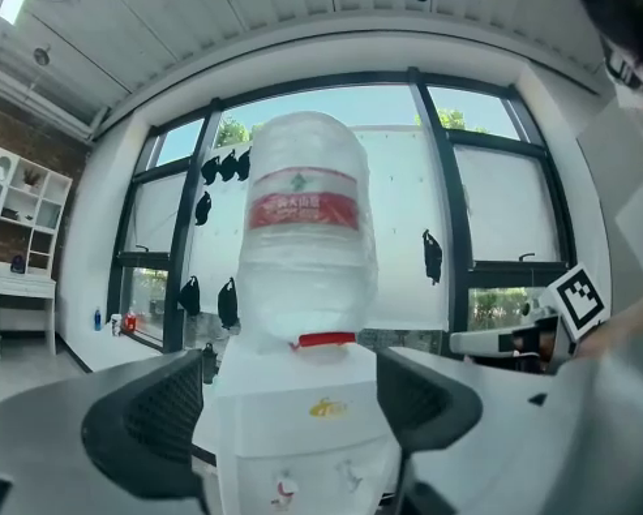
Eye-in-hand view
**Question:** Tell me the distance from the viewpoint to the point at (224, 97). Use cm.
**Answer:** approx. 135.6 cm

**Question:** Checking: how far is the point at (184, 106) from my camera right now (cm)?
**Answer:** approx. 135.3 cm

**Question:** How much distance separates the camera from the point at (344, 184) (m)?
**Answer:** approx. 0.325 m

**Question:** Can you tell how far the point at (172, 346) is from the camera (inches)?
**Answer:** approx. 41.4 in

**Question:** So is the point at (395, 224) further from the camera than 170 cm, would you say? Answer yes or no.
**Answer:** no

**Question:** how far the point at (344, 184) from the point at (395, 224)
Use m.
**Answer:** approx. 0.809 m

